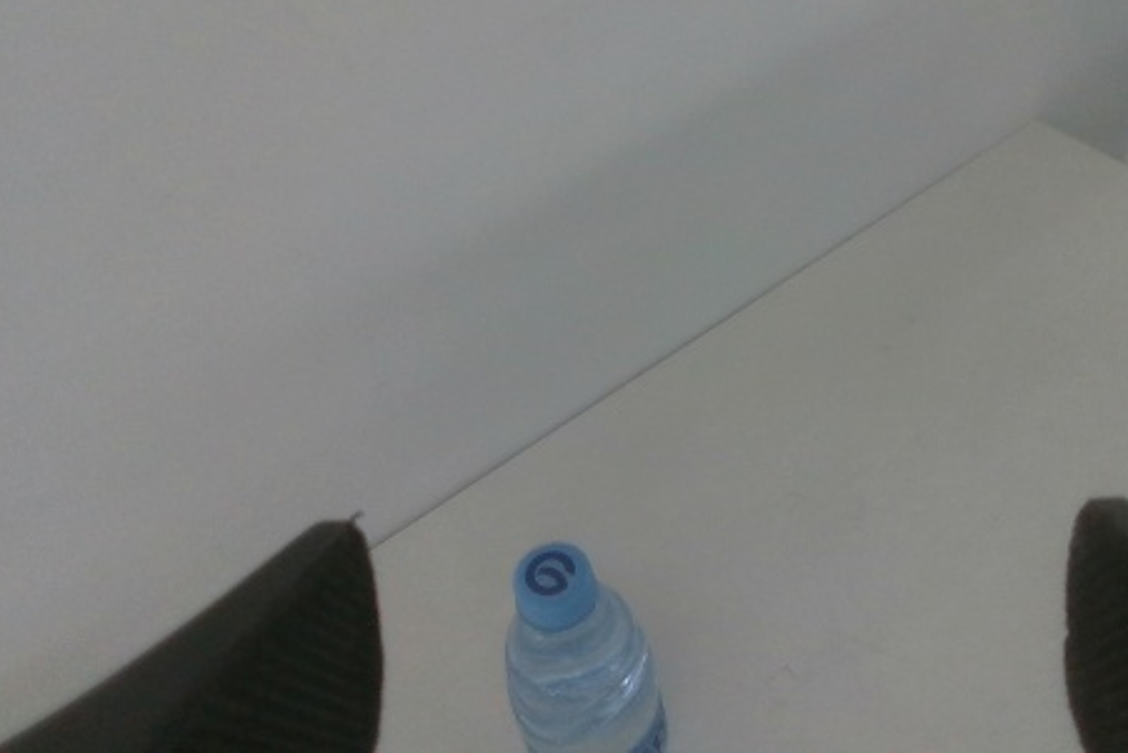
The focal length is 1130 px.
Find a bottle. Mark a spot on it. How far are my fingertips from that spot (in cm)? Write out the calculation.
Where the fingertips would meet: at (722, 598), depth ≈ 11.9 cm
Bottle: at (581, 676), depth ≈ 45.3 cm
Forward = object depth − fingertip depth = 45.3 − 11.9 = 33.4 cm
Right of the fingertips ≈ -4.5 cm
Down from the fingertips ≈ 11.8 cm
Total distance = √(forward² + right² + down²) = √(33.4² + (-4.5)² + 11.8²) = 35.7 cm
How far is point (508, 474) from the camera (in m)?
0.714
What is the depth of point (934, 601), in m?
0.613
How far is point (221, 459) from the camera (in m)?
0.569
